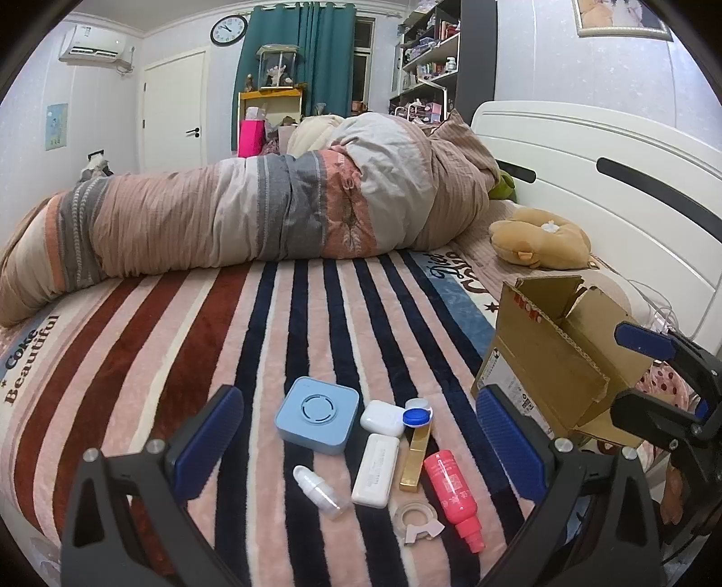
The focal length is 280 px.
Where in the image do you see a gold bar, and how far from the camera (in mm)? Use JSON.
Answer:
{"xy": [416, 458], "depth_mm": 255}

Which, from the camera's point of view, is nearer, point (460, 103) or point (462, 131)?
point (462, 131)

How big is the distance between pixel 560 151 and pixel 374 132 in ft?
2.389

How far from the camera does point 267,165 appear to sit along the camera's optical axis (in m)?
0.559

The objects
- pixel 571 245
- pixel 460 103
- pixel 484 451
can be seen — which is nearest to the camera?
pixel 484 451

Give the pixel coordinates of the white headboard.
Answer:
[609, 149]

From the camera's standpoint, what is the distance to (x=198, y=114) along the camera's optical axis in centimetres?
208.9

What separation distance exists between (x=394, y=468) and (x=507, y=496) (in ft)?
0.452

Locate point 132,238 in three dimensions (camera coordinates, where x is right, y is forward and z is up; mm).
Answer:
(-493, 436, 145)

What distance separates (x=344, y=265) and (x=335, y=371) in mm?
339

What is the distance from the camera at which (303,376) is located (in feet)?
1.072

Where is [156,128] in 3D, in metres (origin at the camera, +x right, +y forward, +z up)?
(-2.330, 2.006, 2.020)

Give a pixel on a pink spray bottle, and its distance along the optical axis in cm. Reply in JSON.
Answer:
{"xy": [454, 495], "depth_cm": 20.7}

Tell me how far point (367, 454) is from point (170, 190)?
616mm

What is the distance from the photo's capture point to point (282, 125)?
87.29 inches

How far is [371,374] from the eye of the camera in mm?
374

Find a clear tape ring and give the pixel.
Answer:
[416, 520]

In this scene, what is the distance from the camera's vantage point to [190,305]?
46.6cm

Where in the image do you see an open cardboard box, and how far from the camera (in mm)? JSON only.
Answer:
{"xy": [555, 357], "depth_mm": 193}

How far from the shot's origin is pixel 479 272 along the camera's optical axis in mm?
645

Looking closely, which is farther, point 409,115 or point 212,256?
point 409,115

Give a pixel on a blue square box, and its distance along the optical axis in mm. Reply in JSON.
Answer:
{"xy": [317, 414], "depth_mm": 283}

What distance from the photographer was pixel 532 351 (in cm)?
22.4
